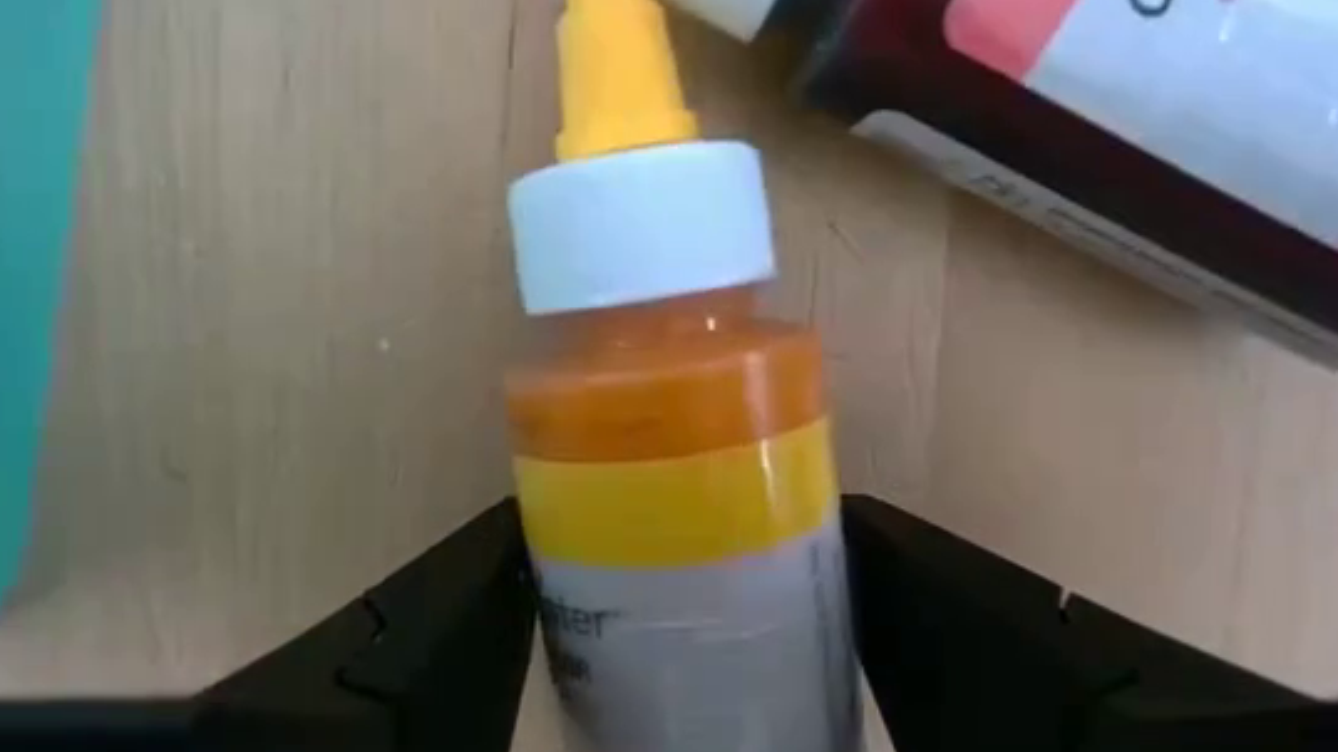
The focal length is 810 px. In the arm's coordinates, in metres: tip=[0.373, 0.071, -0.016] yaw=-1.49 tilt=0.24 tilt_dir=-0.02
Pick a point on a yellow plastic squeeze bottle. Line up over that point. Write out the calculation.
Yellow plastic squeeze bottle: pixel (669, 405)
Going straight down, the gripper lands at: (699, 528)
Offset right in the image ~ -0.006 m
Offset up in the image ~ 0.021 m
Image right, in the arm's axes = (cos(yaw), sin(yaw)) = (cos(-1.49), sin(-1.49)) = (0.081, -0.997)
Image up, in the arm's axes = (-sin(yaw), cos(yaw)) = (0.997, 0.081)
Move = offset right * image right + offset up * image up = -0.006 * (0.081, -0.997) + 0.021 * (0.997, 0.081) = (0.020, 0.008) m
Goal = tip + move = (0.373, 0.071) + (0.020, 0.008) = (0.393, 0.079) m
Length of the move = sqrt(0.020**2 + 0.008**2) = 0.022 m
Lined up before moving (within 0.02 m)? 0.022 >= 0.02, so no
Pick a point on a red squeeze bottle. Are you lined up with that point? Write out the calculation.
Red squeeze bottle: pixel (1160, 95)
Going straight down, the gripper lands at: (699, 528)
Offset right in the image ~ 0.037 m
Offset up in the image ~ 0.049 m
Image right, in the arm's axes = (cos(yaw), sin(yaw)) = (cos(-1.49), sin(-1.49)) = (0.081, -0.997)
Image up, in the arm's axes = (-sin(yaw), cos(yaw)) = (0.997, 0.081)
Move = offset right * image right + offset up * image up = 0.037 * (0.081, -0.997) + 0.049 * (0.997, 0.081) = (0.052, -0.033) m
Goal = tip + move = (0.373, 0.071) + (0.052, -0.033) = (0.425, 0.038) m
Length of the move = sqrt(0.052**2 + (-0.033)**2) = 0.062 m
Lined up (within 0.02 m)? 0.062 >= 0.02, so no
